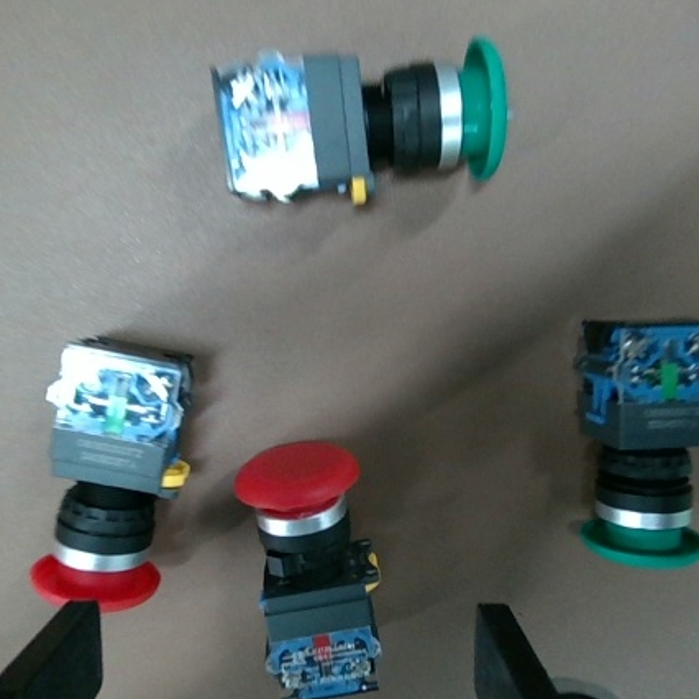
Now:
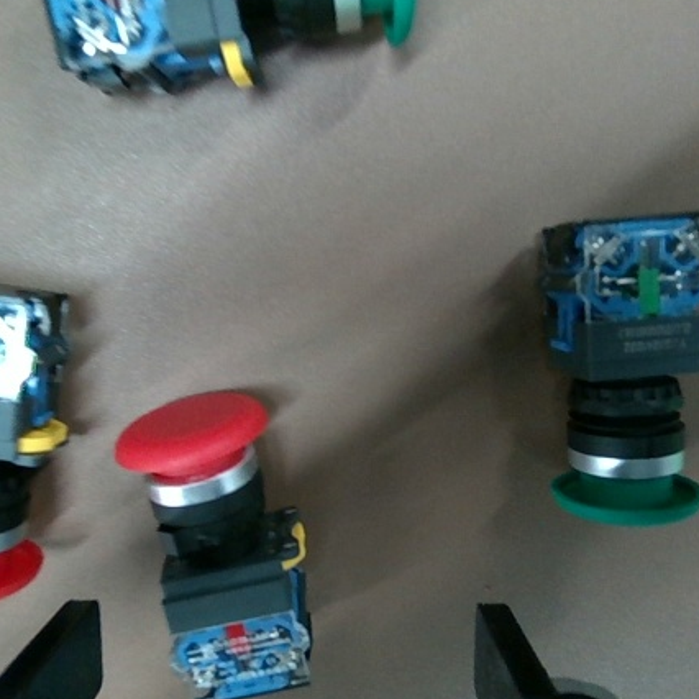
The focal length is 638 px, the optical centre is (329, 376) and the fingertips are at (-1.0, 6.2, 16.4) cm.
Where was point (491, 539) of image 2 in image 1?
[526, 572]
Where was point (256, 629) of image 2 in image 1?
[339, 640]
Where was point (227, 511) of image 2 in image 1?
[323, 543]
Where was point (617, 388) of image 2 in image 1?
[641, 456]
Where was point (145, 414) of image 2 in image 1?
[254, 456]
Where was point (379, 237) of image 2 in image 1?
[450, 322]
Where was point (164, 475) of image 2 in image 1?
[275, 510]
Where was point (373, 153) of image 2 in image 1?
[449, 256]
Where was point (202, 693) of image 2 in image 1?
[288, 693]
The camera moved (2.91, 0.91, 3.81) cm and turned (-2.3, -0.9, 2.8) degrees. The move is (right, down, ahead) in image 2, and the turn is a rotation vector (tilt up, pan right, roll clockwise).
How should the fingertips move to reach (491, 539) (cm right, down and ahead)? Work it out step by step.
In image 1: (526, 572)
Lens distortion: small
Without the rotation = (526, 572) rotated by (2.3, 0.9, -2.8) degrees = (543, 535)
Parallax in x = 543 − 491 = 52 px
Pixels from centre = 543 − 329 = 214 px
Depth = (focal length × move right − pixels from centre × move ahead) / parallax = (638 × 2.91 − 214 × 3.81) / 52 = (1856.58 − 815.34) / 52 = 1041.24 / 52 = 20.0 cm
Right of the camera = (x − centre x) × depth / focal length = (491 − 329) × 20.0 / 638 = 5.1 cm
Down from the camera = (y − centre y) × depth / focal length = (539 − 376) × 20.0 / 638 = 5.1 cm
From the fingertips = (right, down, depth) − fingertips = (5.1, 5.1, 20.0) − (-1.0, 6.2, 16.4) = (6.1, -1.1, 3.6) cm
If I closed now, would that point be between the fingertips? no
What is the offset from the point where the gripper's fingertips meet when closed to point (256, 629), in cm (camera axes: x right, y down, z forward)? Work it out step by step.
In image 1: (339, 640)
Lens distortion: small
Without the rotation = (339, 640) rotated by (2.3, 0.9, -2.8) degrees = (361, 610)
Parallax in x = 361 − 256 = 105 px
Pixels from centre = 361 − 329 = 32 px
Depth = (focal length × move right − pixels from centre × move ahead) / parallax = (638 × 2.91 − 32 × 3.81) / 105 = (1856.58 − 121.92) / 105 = 1734.66 / 105 = 16.5 cm
Right of the camera = (x − centre x) × depth / focal length = (256 − 329) × 16.5 / 638 = -1.9 cm
Down from the camera = (y − centre y) × depth / focal length = (629 − 376) × 16.5 / 638 = 6.5 cm
From the fingertips = (right, down, depth) − fingertips = (-1.9, 6.5, 16.5) − (-1.0, 6.2, 16.4) = (-0.9, 0.3, 0.1) cm
If I closed now, would that point be between the fingertips? yes
